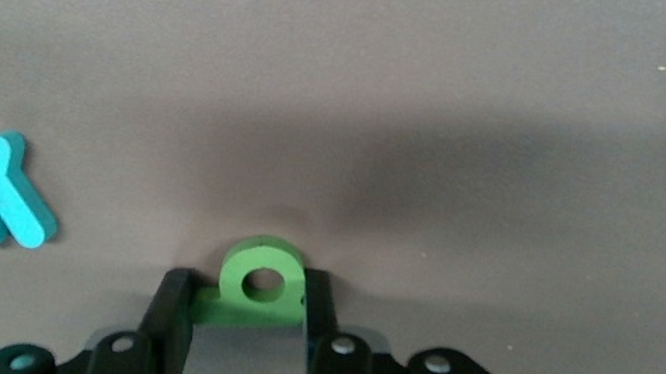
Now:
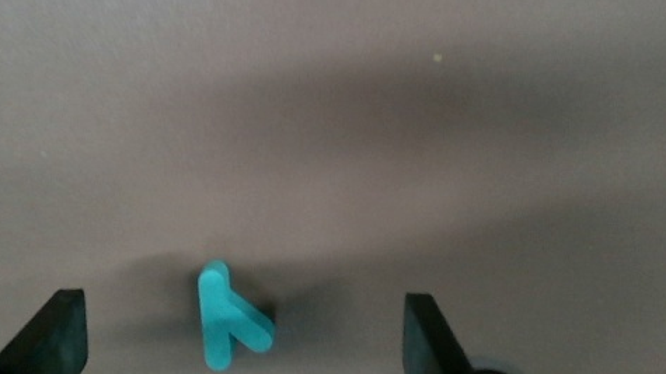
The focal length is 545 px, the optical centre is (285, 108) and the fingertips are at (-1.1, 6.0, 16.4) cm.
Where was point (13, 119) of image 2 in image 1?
out of view
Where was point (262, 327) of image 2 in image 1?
[37, 218]
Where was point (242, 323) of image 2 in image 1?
[15, 207]
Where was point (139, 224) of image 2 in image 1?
out of view
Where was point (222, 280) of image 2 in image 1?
[9, 154]
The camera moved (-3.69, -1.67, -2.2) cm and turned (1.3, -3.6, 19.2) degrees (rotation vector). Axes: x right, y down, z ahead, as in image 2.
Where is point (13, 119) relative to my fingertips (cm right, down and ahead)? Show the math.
In image 1: out of view, so can't triangulate
Estimated depth ~ 17.2 cm
Right of the camera = (x - centre x) * depth / focal length = (13 - 285) * 17.2 / 545 = -8.6 cm
Down from the camera = (y - centre y) * depth / focal length = (119 - 108) * 17.2 / 545 = 0.3 cm
Offset = (right, down, depth) - fingertips = (-8.6, 0.3, 17.2) - (-1.1, 6.0, 16.4) = (-7.5, -5.7, 0.8) cm
Is that point where the fingertips would close? no
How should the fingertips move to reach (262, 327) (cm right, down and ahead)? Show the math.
In image 1: (37, 218)
Lens distortion: small
Corrected for the turn = (37, 218) rotated by (-1.3, 3.6, -19.2) degrees = (126, 297)
Shift in x = 126 - 262 = -136 px
Pixels from centre = 126 - 285 = -159 px
Depth = (focal length * move right - pixels from centre * move ahead) / shift = (545 * (-3.69) - (-159) * (-2.2)) / (-136) = (-2011.05 - 349.8) / (-136) = -2360.85 / (-136) = 17.4 cm
Right of the camera = (x - centre x) * depth / focal length = (262 - 285) * 17.4 / 545 = -0.7 cm
Down from the camera = (y - centre y) * depth / focal length = (327 - 108) * 17.4 / 545 = 7.0 cm
Offset = (right, down, depth) - fingertips = (-0.7, 7.0, 17.4) - (-1.1, 6.0, 16.4) = (0.4, 1.0, 1.0) cm
Is that point where the fingertips would close? maybe
